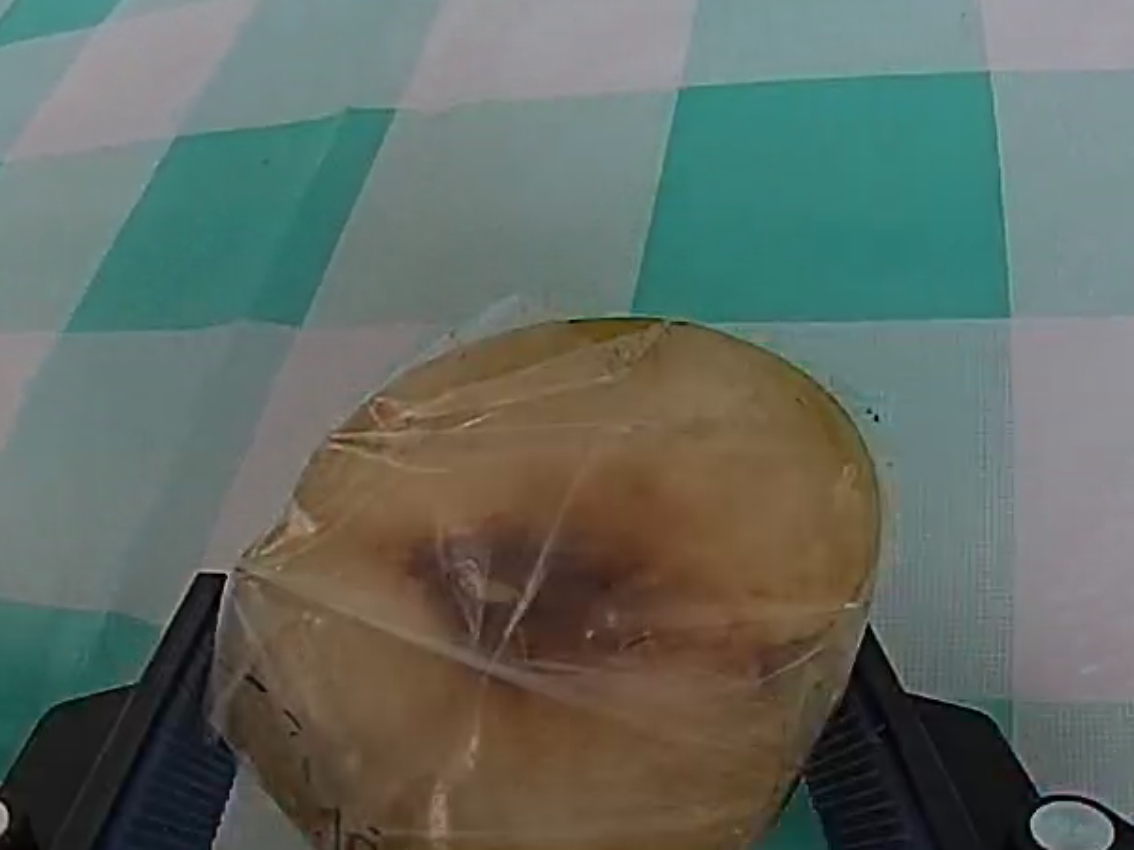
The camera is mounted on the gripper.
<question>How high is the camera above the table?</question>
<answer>13.0 centimeters.</answer>
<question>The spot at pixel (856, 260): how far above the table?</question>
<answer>0.0 centimeters.</answer>
